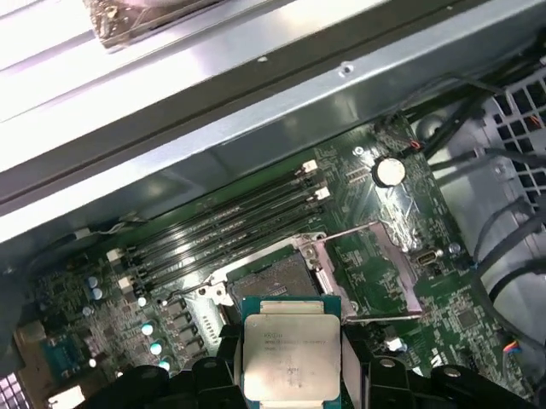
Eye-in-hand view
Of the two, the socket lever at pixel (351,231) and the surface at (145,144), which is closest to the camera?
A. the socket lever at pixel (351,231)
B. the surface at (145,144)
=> B. the surface at (145,144)
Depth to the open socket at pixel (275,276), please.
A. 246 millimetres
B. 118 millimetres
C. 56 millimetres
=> A. 246 millimetres
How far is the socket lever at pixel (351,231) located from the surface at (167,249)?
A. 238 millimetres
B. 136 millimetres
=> B. 136 millimetres
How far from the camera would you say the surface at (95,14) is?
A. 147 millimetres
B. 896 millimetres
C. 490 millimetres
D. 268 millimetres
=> D. 268 millimetres
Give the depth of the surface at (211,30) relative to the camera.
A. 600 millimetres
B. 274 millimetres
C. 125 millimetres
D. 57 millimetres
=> B. 274 millimetres
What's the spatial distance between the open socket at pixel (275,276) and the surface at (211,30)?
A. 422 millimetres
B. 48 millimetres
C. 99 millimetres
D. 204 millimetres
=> D. 204 millimetres
